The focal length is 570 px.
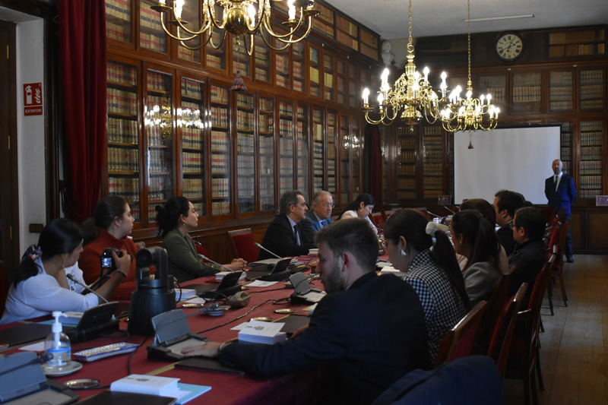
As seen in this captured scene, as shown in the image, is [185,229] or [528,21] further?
[528,21]

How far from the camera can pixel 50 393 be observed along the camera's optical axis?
155 cm

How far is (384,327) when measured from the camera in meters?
1.76

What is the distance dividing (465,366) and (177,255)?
10.2 ft

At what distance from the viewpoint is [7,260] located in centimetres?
446

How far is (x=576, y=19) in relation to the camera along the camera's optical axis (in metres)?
9.73

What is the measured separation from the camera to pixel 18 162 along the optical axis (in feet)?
14.6

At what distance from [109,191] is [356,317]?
140 inches

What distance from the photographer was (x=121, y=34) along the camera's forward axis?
488cm

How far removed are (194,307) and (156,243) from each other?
2.64m

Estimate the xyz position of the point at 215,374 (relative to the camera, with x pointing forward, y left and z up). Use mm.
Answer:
(1749, 272, -527)

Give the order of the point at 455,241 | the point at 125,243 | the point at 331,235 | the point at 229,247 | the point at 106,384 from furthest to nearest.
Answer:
the point at 229,247 → the point at 125,243 → the point at 455,241 → the point at 331,235 → the point at 106,384

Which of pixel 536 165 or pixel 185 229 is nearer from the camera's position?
pixel 185 229

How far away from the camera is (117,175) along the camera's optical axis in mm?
4867

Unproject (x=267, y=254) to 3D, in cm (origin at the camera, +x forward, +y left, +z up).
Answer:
(488, 32, -45)

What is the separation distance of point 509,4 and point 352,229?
8.07 metres

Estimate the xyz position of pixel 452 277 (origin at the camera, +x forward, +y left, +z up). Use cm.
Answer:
(235, -61, -31)

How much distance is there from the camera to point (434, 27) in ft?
33.3

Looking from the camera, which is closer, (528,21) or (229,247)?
(229,247)

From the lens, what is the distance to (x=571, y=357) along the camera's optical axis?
4340 millimetres

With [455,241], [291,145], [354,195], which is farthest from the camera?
[354,195]

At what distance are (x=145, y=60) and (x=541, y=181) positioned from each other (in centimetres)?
801

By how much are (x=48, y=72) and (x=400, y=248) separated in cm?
322
